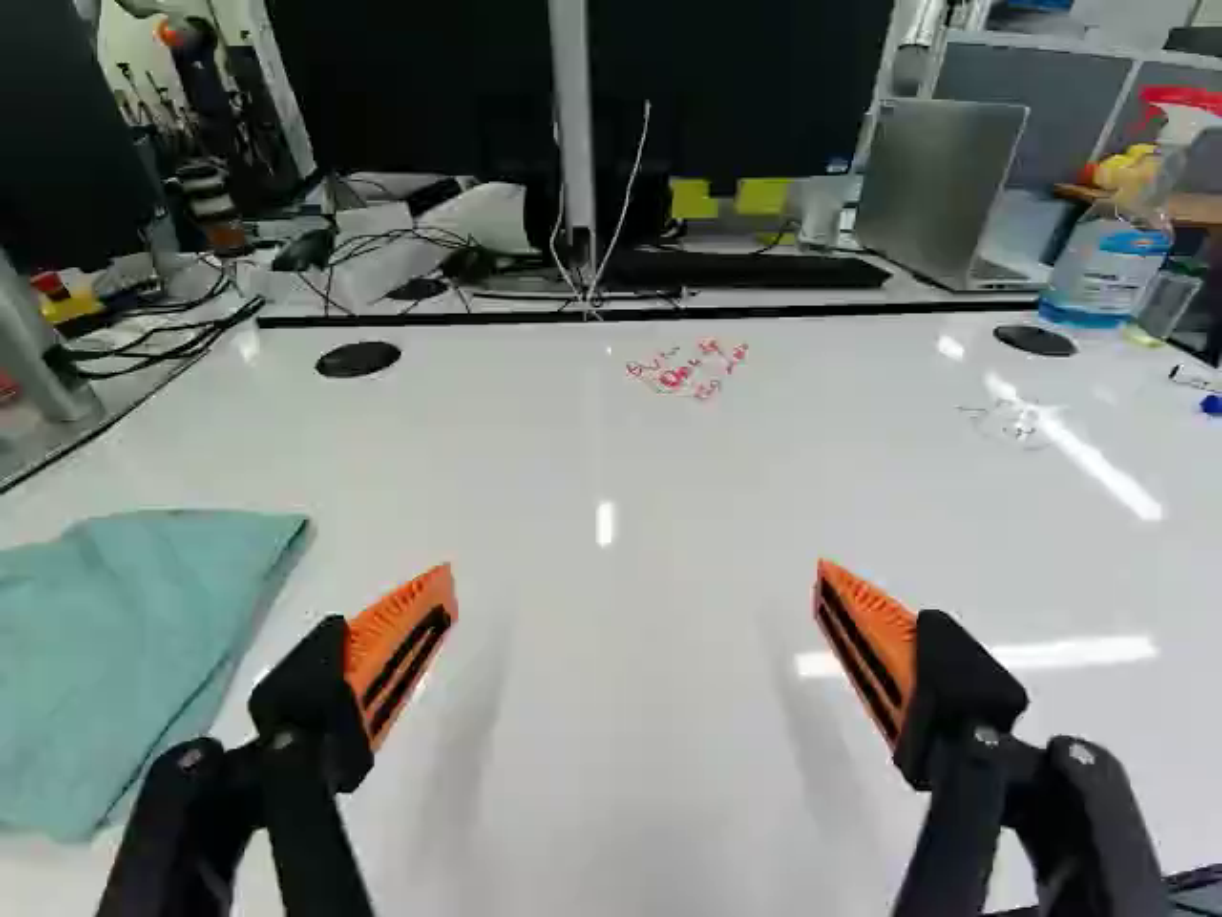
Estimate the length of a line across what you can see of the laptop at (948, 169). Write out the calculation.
Actual span ~ 25.7 cm
Edge pixels: (948, 100), (948, 289)
Apparent span = 289 - 100 = 189 px
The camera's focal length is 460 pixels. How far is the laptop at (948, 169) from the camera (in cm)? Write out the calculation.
Distance = focal length * actual span / apparent span = 460 * 25.7 / 189 = 62.6 cm
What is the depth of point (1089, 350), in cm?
55.5
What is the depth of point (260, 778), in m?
0.097
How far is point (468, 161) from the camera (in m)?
0.640
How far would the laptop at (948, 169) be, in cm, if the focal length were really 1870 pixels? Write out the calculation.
Distance = focal length * actual span / apparent span = 1870 * 25.7 / 189 = 254.3 cm
